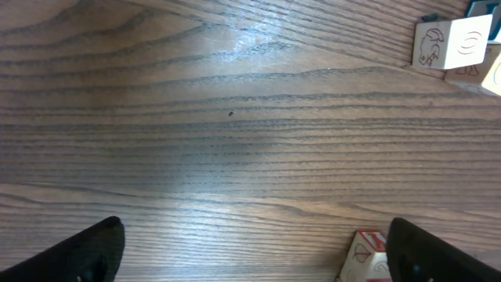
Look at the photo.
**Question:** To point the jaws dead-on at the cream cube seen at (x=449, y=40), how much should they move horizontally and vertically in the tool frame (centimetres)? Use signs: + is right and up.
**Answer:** (+12.8, +6.0)

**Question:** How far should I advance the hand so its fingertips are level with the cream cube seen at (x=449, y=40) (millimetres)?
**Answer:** 103

